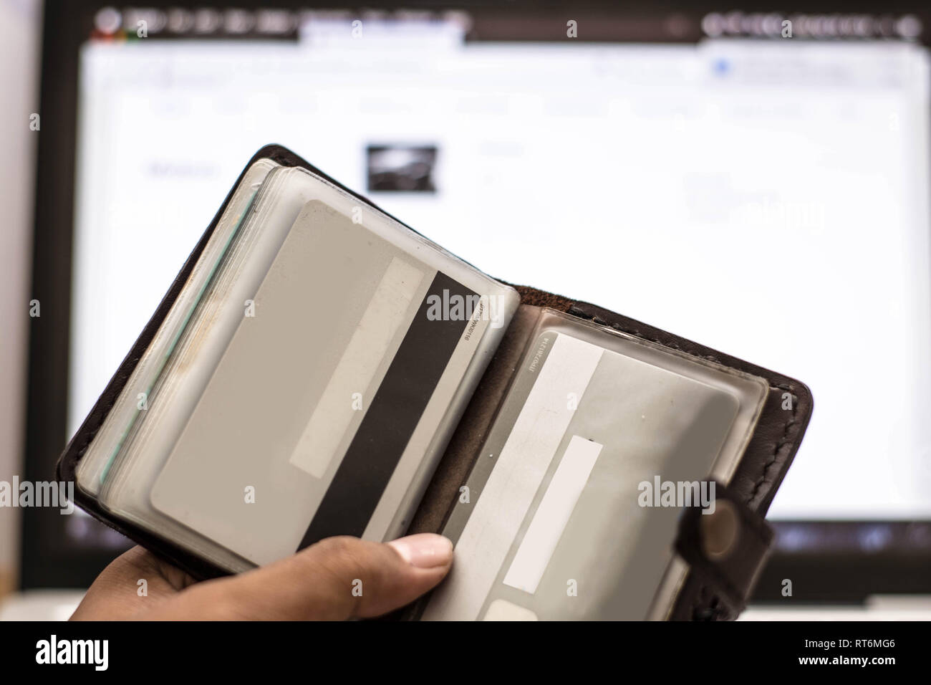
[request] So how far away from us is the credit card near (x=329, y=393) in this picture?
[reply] ~20.9 centimeters
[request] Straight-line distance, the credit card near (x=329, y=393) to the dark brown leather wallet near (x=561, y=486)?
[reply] ~6.1 centimeters
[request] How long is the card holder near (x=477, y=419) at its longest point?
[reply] ~17.1 centimeters
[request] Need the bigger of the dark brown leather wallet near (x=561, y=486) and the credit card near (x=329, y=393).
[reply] the dark brown leather wallet
